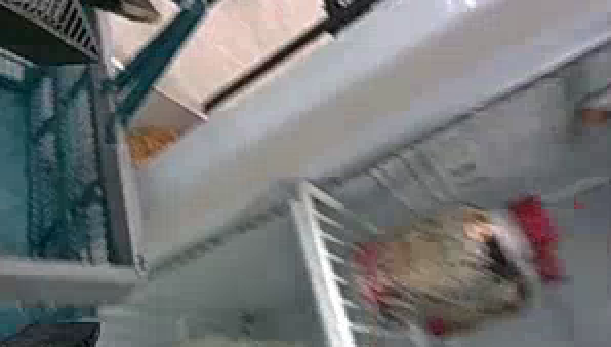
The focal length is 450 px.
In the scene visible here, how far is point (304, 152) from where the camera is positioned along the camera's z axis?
0.320 m

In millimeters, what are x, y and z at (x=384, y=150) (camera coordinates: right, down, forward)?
(58, -16, 340)

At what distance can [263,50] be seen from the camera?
8.675 ft

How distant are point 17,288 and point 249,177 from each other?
0.543 feet

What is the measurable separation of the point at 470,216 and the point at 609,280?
32.9 centimetres

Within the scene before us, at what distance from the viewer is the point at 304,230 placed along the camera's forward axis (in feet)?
1.006

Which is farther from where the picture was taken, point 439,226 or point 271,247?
point 271,247

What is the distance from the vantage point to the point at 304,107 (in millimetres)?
288

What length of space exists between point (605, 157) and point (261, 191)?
346 millimetres

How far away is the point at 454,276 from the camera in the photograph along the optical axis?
0.290 meters

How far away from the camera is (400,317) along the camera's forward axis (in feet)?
1.010

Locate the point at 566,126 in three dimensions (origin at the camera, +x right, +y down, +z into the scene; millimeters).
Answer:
(210, -38, 382)

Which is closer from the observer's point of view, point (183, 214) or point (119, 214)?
point (119, 214)

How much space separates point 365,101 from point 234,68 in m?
1.960

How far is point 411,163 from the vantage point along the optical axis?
0.368 meters

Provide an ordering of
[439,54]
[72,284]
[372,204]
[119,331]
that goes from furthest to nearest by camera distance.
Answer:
[119,331], [372,204], [439,54], [72,284]

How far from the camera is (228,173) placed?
31.8 centimetres
